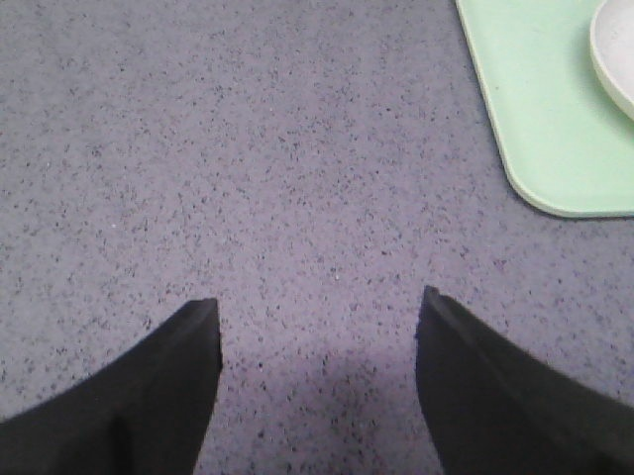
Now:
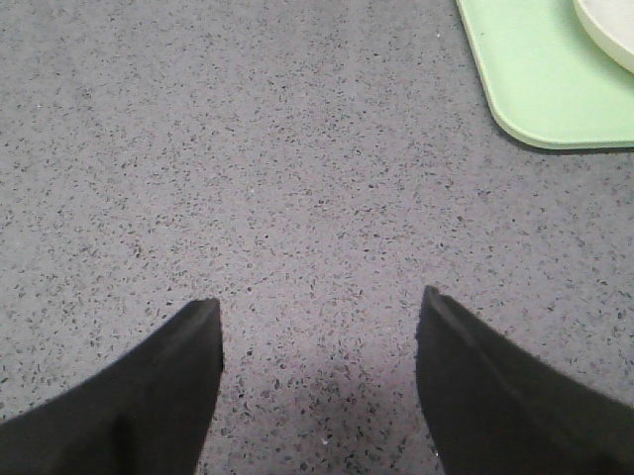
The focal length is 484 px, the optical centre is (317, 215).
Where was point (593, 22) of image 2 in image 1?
[610, 83]
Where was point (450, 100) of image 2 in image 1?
[463, 159]
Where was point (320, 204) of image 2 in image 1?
[332, 270]
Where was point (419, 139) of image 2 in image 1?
[432, 200]
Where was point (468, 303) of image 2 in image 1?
hidden
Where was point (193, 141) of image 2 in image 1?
[206, 198]
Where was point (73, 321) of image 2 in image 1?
hidden
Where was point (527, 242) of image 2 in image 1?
[540, 317]
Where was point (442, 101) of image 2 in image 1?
[455, 160]
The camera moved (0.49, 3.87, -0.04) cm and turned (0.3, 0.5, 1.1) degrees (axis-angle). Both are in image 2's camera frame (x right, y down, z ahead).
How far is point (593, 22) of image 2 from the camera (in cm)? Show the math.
Same point in image 1: (610, 83)
Lens distortion: small
Without the rotation = (610, 83) rotated by (-0.3, -0.5, -1.1) degrees = (601, 81)
Parallax in y = 81 - 22 = 59 px
Pixels from centre = 81 - 215 = -134 px
Depth = (focal length * move down - pixels from centre * move ahead) / parallax = (484 * 3.87 - (-134) * (-0.04)) / 59 = (1873.08 - 5.36) / 59 = 1867.72 / 59 = 31.7 cm
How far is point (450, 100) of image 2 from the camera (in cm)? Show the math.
Same point in image 1: (463, 159)
Lens distortion: small
Without the rotation = (463, 159) rotated by (-0.3, -0.5, -1.1) degrees = (457, 159)
Parallax in y = 159 - 100 = 59 px
Pixels from centre = 159 - 215 = -56 px
Depth = (focal length * move down - pixels from centre * move ahead) / parallax = (484 * 3.87 - (-56) * (-0.04)) / 59 = (1873.08 - 2.24) / 59 = 1870.84 / 59 = 31.7 cm
